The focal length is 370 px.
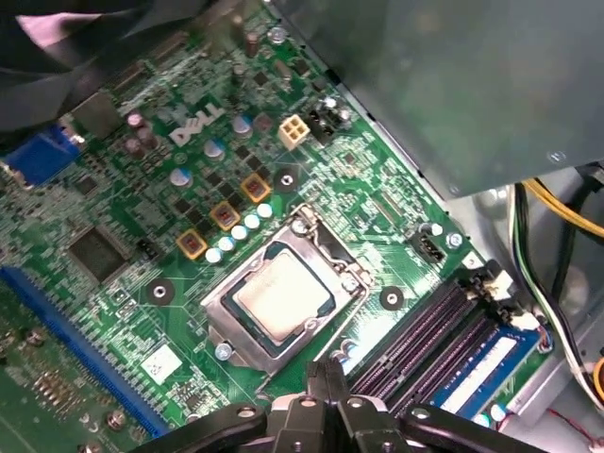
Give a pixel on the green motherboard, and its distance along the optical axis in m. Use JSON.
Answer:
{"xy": [114, 312], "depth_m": 0.159}

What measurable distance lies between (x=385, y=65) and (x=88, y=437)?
0.573 ft

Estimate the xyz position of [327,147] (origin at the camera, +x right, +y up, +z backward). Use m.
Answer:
(0.012, 0.040, -0.180)

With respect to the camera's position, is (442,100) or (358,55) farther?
(358,55)

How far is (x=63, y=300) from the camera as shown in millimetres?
156

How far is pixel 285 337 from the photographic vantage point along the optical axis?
16.5cm

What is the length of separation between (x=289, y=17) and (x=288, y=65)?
0.029 meters

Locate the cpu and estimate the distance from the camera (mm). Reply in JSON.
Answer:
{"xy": [281, 295], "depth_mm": 166}

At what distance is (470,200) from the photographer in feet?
0.658

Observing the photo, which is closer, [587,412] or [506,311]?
[506,311]

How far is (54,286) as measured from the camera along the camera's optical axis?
0.155m

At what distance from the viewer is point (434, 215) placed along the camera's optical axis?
0.187 metres

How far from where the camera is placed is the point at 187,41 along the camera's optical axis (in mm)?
172

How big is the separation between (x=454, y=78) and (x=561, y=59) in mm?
38

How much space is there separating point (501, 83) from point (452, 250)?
8.9 centimetres

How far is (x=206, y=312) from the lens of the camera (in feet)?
0.534

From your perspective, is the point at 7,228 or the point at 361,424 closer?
the point at 361,424

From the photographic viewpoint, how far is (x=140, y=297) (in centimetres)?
16.1

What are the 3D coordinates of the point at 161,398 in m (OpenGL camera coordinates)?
(-0.060, -0.072, -0.159)
